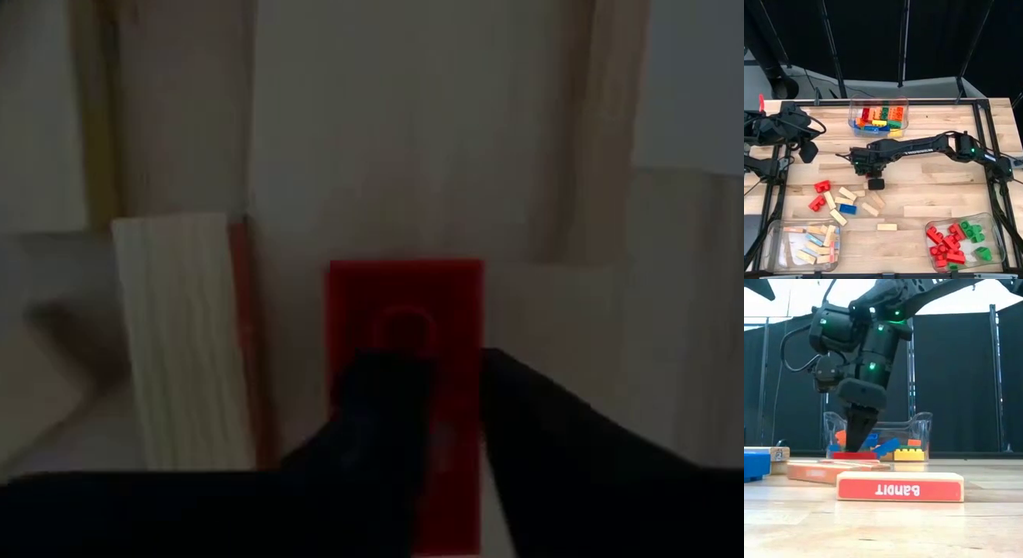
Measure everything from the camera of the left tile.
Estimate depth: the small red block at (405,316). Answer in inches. 3.9 in
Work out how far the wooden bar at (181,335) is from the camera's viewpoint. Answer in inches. 4.2 in
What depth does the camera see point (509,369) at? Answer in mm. 91 mm
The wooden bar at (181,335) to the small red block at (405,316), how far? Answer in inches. 1.8 in
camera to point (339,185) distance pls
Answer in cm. 11.6 cm
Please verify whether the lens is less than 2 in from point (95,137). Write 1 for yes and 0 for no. 0
